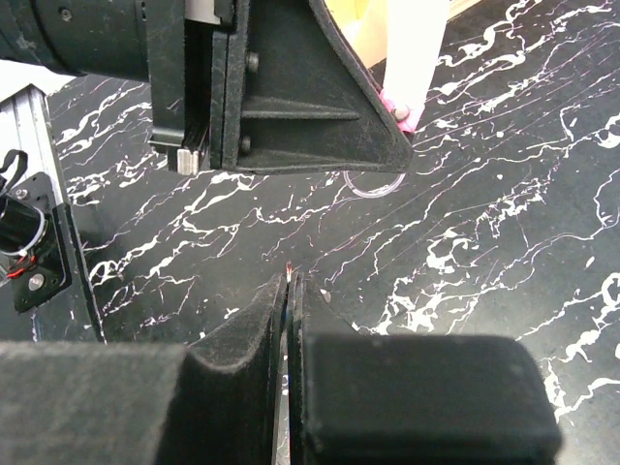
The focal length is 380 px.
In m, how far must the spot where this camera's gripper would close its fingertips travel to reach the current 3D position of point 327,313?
0.05

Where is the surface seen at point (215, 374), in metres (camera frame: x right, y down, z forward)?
(-0.011, 0.016, 0.043)

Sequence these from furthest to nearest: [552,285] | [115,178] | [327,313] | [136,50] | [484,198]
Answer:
[115,178] > [484,198] > [552,285] > [136,50] > [327,313]

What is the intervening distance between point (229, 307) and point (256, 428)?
0.31 meters

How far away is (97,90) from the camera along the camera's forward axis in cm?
58.0

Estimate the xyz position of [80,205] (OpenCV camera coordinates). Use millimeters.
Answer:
(-292, -38, 481)

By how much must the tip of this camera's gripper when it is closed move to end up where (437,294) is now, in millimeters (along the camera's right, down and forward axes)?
(115, 33, 173)

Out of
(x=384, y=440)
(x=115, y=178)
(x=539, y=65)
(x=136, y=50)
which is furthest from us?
(x=115, y=178)

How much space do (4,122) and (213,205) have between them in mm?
456

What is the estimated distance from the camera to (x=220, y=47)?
0.12m

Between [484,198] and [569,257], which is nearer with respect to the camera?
[569,257]

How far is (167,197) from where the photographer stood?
1.470 feet

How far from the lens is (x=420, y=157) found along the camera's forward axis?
38.3 centimetres

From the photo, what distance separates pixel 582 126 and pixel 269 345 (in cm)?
39.0

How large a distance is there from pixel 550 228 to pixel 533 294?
0.06 metres

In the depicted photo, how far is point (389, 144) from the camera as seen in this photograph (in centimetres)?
16.0

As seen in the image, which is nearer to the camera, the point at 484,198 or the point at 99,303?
the point at 484,198

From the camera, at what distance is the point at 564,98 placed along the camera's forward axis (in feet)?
1.21

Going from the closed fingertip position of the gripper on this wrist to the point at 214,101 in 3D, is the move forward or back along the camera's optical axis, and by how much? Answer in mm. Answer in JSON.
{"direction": "back", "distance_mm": 24}

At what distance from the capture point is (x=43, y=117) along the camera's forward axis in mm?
588

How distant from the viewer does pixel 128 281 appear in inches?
16.19

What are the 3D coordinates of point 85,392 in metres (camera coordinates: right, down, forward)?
(-0.018, 0.013, 0.030)

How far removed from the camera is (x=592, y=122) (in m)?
0.35

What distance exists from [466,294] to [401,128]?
202mm

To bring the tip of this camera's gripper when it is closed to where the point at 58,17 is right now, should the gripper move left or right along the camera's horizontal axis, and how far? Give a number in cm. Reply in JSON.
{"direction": "left", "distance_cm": 6.7}

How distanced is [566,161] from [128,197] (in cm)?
47.2

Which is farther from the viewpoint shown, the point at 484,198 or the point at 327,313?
the point at 484,198
